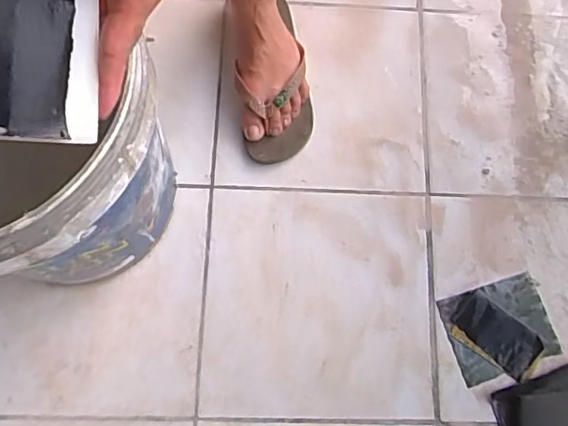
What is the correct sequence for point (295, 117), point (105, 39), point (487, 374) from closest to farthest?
point (105, 39) → point (487, 374) → point (295, 117)

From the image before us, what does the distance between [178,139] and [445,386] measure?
50.0 cm

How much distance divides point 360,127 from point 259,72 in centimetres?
17.0

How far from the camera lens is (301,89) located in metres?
0.753

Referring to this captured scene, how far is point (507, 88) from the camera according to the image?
781 mm

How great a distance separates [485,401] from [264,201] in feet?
1.304

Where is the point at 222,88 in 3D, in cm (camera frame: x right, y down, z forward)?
(-9.1, -18.7, 78.5)

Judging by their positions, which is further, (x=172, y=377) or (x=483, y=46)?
(x=483, y=46)

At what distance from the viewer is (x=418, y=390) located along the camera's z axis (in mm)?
675

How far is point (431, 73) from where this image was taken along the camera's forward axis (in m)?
0.799

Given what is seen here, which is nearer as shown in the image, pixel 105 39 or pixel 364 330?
pixel 105 39

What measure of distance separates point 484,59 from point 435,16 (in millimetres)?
107

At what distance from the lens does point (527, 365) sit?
685 millimetres

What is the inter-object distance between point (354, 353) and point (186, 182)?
1.085 feet

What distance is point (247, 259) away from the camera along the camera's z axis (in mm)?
724

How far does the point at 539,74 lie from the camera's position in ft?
2.678

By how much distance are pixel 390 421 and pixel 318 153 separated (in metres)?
0.376

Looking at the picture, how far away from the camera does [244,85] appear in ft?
2.417

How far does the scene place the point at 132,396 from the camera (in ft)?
2.213

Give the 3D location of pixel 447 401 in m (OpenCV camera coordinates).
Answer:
(0.213, 0.246, 0.674)

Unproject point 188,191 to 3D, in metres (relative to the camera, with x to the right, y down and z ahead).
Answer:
(-0.134, -0.031, 0.739)

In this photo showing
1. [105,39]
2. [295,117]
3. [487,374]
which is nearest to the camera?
[105,39]
